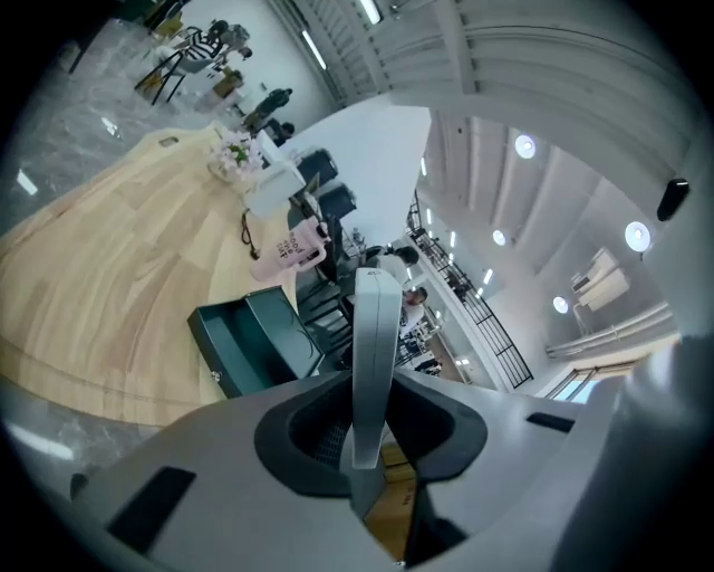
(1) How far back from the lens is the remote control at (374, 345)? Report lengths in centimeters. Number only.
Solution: 7.6
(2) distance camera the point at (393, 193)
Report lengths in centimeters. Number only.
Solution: 411.5
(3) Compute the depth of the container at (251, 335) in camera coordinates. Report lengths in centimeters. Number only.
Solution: 34.3
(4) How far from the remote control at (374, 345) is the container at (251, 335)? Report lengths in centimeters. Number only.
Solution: 38.4
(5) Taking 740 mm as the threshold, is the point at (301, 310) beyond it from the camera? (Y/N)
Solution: Y
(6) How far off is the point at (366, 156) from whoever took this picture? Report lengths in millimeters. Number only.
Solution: 2989
